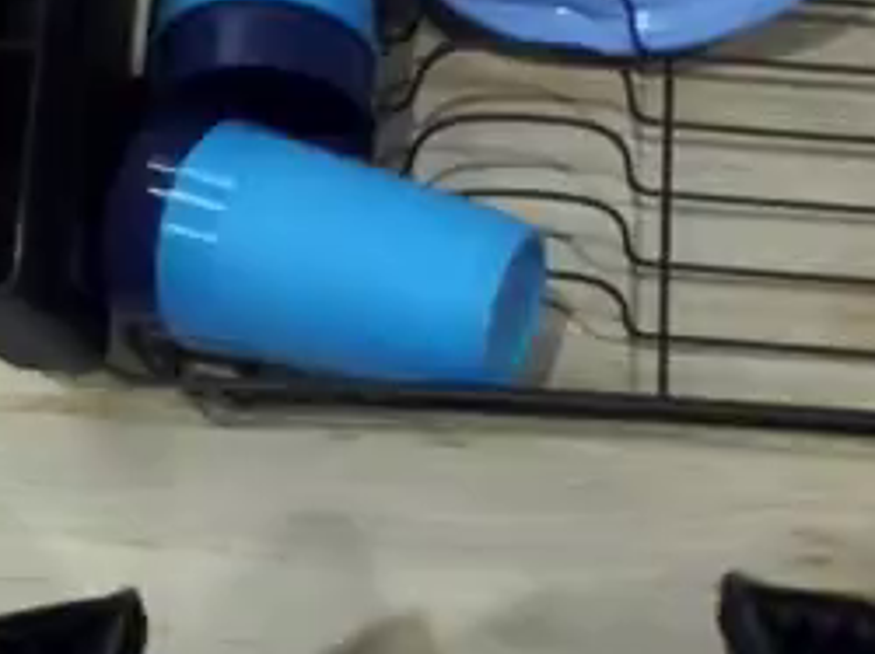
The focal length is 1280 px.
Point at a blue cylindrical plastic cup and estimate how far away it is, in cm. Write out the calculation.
Location: (302, 260)
Edges: (114, 201), (533, 340)
Size in pixels = √((533 - 114)² + (340 - 201)²) = 441 px
Actual size ≈ 13.1 cm
Distance from the camera = focal length × actual size / size in pixels = 1280 × 13.1 / 441 = 38.0 cm
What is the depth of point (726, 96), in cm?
48.2
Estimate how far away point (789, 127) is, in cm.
48.0
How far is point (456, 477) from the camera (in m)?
0.46
